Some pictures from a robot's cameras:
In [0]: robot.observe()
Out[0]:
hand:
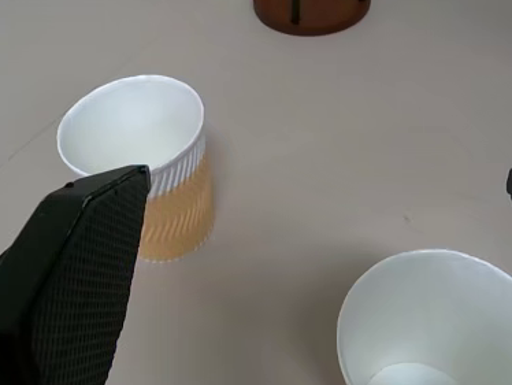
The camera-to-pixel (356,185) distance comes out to 12.7 inches.
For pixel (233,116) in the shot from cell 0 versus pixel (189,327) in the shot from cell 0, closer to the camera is pixel (189,327) in the shot from cell 0.
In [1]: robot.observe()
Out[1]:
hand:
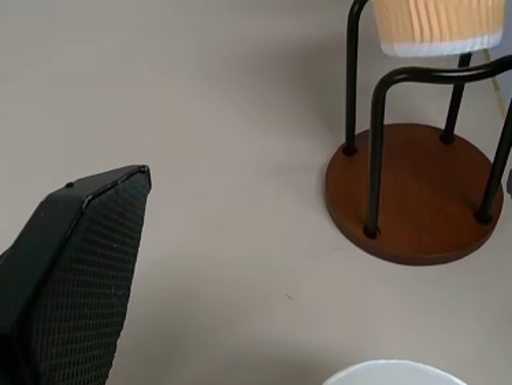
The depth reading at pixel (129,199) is 3.7 inches.
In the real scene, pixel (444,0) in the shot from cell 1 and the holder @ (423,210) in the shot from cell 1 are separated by 4.7 inches, point to point.
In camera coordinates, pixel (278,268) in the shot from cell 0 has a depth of 11.5 inches.
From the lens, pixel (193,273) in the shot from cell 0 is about 11.8 inches away.
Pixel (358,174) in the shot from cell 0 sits 12.9 inches from the camera.
